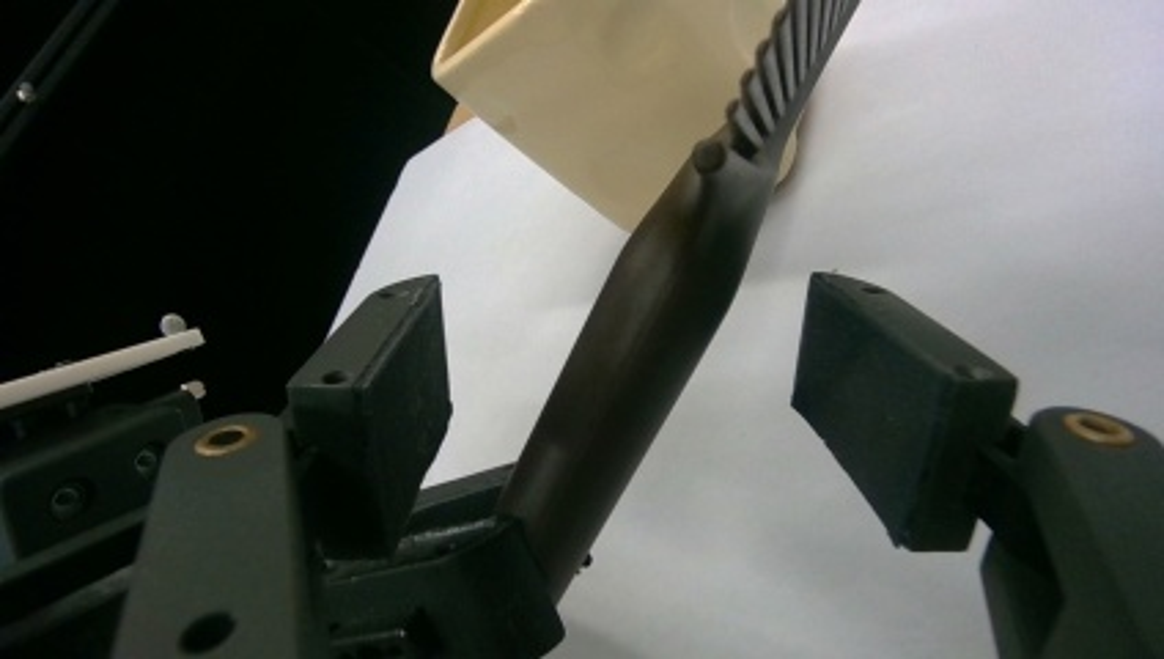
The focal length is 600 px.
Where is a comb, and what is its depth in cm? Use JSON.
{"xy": [673, 281], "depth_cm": 8.6}
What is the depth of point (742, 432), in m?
0.186
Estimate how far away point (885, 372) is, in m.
0.079
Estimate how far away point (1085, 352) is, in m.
0.132
